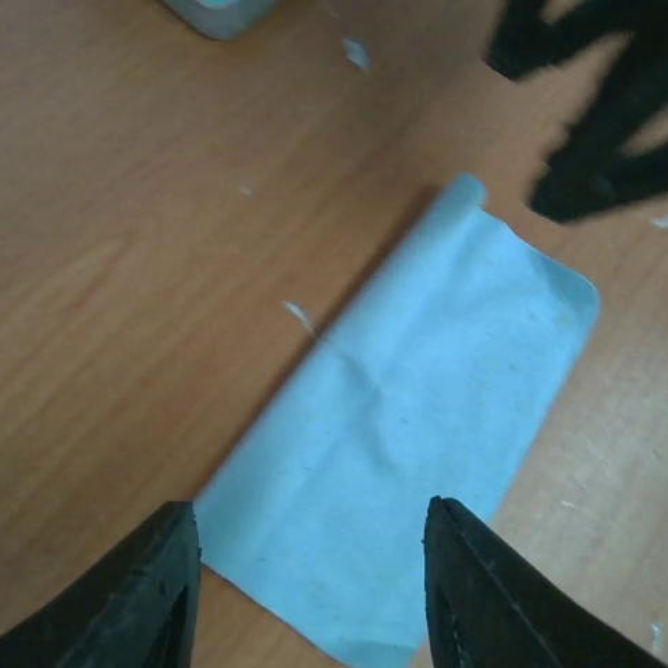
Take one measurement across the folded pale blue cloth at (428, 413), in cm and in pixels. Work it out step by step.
Actual size: about 13.5 cm
Edge pixels: (277, 615), (546, 257)
Size in pixels = sqrt((546 - 277)^2 + (615 - 257)^2) = 448 px
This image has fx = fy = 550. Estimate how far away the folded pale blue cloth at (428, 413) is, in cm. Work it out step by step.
Distance from the camera = focal length * actual size / size in pixels = 550 * 13.5 / 448 = 16.6 cm
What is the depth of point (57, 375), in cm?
15.0
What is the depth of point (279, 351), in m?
0.16
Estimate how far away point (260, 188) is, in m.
0.17
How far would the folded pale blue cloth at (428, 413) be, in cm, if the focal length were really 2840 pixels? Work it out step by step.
Distance from the camera = focal length * actual size / size in pixels = 2840 * 13.5 / 448 = 85.6 cm
